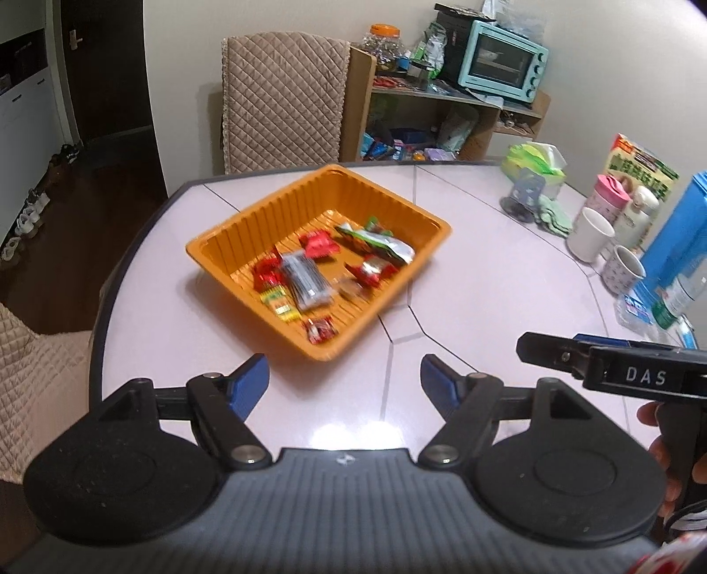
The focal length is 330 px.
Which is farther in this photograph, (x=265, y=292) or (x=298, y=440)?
(x=265, y=292)

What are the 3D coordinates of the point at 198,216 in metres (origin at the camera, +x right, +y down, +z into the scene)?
(-0.237, -0.101, 0.486)

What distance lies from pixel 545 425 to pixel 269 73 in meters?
1.167

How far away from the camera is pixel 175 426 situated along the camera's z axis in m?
0.275

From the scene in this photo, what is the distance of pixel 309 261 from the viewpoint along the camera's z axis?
0.414 meters

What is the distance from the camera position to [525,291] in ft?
1.524

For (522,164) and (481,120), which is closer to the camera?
(522,164)

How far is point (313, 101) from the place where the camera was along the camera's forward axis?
104.3 centimetres

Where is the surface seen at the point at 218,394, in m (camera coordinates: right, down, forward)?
(-0.036, 0.033, 0.084)

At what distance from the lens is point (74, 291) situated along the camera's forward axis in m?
1.172

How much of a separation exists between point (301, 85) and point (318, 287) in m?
0.914

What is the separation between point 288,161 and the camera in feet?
3.866

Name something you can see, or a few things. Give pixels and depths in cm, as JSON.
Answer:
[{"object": "long green-and-silver packet", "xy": [376, 241], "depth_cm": 44.5}, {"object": "pink flask", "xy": [608, 194], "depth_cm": 51.7}, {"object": "quilted chair", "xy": [283, 97], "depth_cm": 100.2}, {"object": "pale worktop", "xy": [486, 274], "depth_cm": 47.9}, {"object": "tissue pack", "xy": [537, 164], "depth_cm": 64.1}, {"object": "orange tray", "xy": [248, 221], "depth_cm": 40.0}]

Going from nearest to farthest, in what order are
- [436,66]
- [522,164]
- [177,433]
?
[177,433] → [522,164] → [436,66]

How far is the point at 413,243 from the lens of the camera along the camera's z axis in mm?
467

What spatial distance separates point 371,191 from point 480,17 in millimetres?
1068

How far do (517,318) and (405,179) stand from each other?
0.356m

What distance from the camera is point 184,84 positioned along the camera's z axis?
1.021m
